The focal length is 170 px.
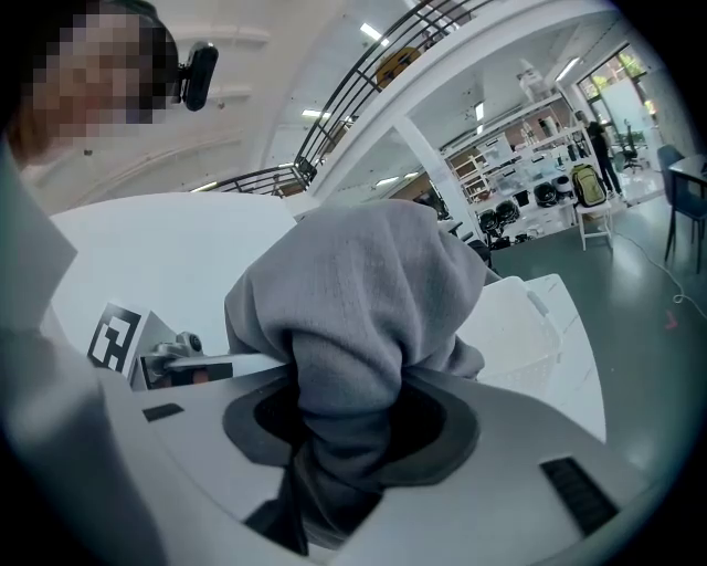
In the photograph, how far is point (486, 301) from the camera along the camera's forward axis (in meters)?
0.39

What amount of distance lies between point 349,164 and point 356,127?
65.5 centimetres

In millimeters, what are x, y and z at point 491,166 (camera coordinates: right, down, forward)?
(1773, -1484, 1537)

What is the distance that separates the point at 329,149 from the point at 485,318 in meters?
4.04

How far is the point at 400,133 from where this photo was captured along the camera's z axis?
1877 millimetres

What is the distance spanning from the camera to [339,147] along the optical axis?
247.0 cm

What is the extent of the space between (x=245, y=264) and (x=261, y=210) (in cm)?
59.0

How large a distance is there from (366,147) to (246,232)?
2367 millimetres

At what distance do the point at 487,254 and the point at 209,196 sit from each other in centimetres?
264.0

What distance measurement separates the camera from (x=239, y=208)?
1188mm

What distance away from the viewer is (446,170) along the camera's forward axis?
1859 millimetres

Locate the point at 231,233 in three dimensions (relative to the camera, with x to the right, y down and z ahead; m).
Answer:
(-0.917, -0.356, 1.067)

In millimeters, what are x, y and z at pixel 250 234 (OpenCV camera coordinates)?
(-816, -365, 1171)

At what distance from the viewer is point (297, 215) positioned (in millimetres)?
3380

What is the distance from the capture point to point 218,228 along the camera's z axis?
1.01 meters

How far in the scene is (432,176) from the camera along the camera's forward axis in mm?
1995

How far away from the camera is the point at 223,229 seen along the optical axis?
103.3 cm
